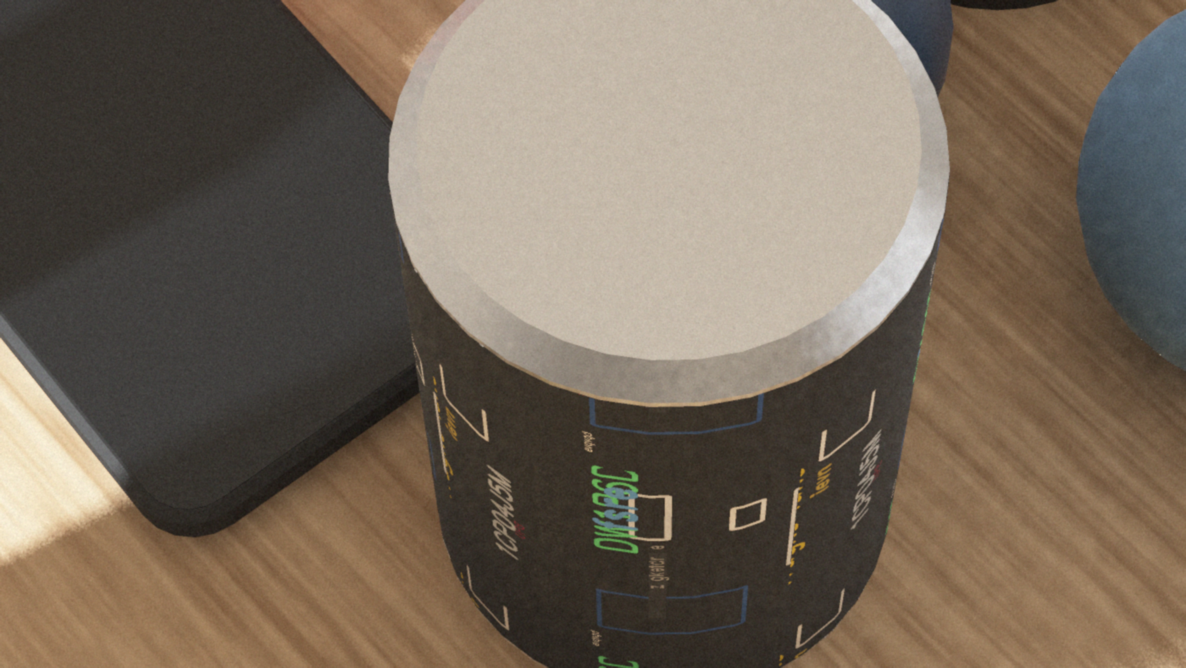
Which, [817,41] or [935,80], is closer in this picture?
[817,41]

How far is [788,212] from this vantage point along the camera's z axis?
36.5cm

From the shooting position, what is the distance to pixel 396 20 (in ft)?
1.686

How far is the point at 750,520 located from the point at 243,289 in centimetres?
12.3

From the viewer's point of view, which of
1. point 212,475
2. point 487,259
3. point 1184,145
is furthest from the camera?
point 212,475

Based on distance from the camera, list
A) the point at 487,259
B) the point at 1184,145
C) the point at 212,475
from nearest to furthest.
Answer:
the point at 487,259 → the point at 1184,145 → the point at 212,475

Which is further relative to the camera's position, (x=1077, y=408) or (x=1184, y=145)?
(x=1077, y=408)

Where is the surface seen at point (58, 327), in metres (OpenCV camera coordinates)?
(-0.090, -0.001, 0.475)

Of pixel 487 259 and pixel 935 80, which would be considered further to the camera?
pixel 935 80

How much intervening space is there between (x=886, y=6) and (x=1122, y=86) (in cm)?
3.9

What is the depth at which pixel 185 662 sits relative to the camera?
455mm

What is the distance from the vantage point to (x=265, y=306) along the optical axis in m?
0.477

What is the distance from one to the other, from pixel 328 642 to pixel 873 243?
136 mm

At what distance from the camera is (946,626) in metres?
0.456

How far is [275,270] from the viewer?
48.0cm

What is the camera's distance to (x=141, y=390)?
0.469 metres

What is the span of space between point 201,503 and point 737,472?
0.117 meters

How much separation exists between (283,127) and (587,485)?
13.6 centimetres

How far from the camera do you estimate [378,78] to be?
50.8 centimetres

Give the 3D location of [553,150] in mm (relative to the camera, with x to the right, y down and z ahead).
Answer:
(-5, -24, 370)

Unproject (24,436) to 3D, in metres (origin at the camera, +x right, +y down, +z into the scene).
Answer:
(-0.095, 0.017, 0.475)

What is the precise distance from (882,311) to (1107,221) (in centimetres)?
9.4

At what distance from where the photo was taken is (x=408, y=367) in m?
0.471
